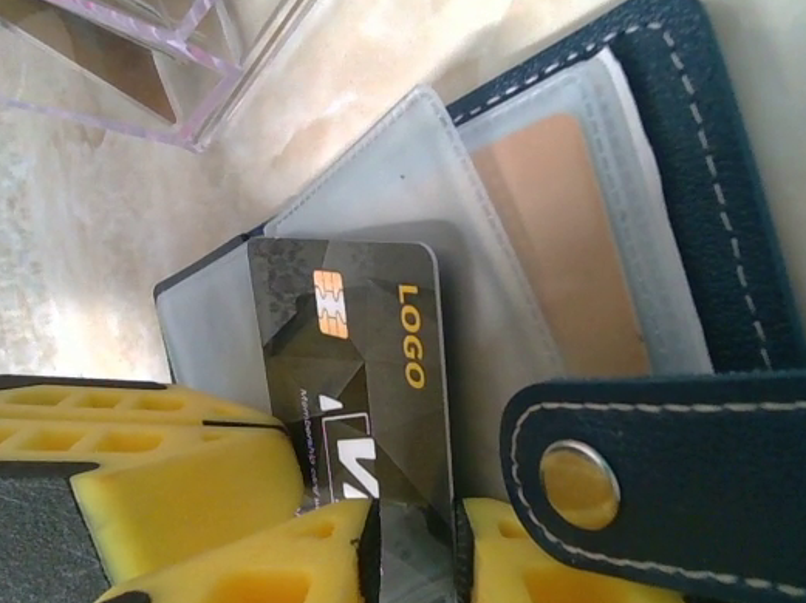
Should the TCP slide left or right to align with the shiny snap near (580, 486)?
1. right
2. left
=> 1
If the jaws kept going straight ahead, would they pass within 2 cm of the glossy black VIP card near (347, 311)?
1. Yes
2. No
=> 2
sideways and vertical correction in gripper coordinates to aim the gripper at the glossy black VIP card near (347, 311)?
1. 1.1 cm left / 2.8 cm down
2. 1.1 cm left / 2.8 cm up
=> 2
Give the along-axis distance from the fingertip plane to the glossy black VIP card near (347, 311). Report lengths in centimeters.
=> 1.9 cm
